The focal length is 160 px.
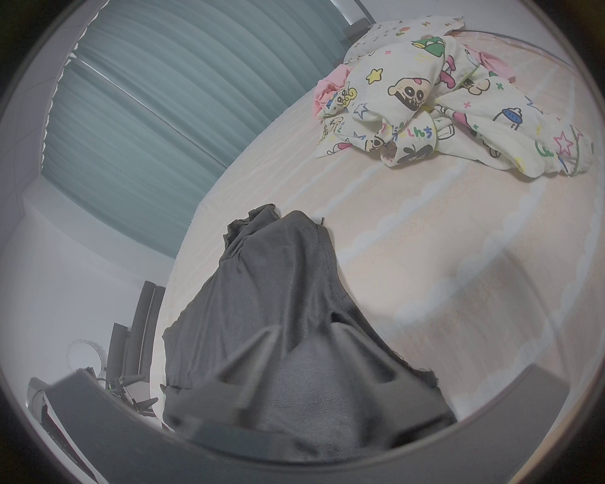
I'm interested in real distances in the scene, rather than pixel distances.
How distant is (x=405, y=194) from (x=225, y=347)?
0.297 m

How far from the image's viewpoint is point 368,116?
0.463ft

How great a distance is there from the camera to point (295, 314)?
0.487 feet

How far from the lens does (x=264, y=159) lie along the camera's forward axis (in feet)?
1.695

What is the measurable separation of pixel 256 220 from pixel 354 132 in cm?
19.8

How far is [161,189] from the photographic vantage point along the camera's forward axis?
4.470ft

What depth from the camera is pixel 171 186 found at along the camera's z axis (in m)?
1.380

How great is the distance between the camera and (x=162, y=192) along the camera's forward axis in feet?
4.554

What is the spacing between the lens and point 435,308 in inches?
3.60

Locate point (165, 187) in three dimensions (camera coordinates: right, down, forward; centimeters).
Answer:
(-144.3, -57.6, 136.6)

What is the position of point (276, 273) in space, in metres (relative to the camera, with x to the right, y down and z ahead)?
(-0.030, 0.036, 0.190)

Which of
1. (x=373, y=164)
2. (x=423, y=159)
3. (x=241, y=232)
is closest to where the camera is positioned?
(x=423, y=159)

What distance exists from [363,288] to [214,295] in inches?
10.54

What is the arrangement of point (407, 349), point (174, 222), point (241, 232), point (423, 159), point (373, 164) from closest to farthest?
point (407, 349) < point (423, 159) < point (373, 164) < point (241, 232) < point (174, 222)

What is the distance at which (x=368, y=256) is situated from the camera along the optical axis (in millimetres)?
145

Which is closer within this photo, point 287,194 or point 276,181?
point 287,194

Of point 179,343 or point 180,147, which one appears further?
point 180,147

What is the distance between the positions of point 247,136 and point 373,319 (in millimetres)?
1591

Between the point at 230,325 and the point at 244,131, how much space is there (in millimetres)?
1518

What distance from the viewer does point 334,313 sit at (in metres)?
0.131

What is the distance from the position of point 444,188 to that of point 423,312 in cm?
11.5

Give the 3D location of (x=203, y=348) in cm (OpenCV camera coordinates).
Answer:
(-17.3, 18.6, 22.9)

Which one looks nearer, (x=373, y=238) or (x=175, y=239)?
(x=373, y=238)
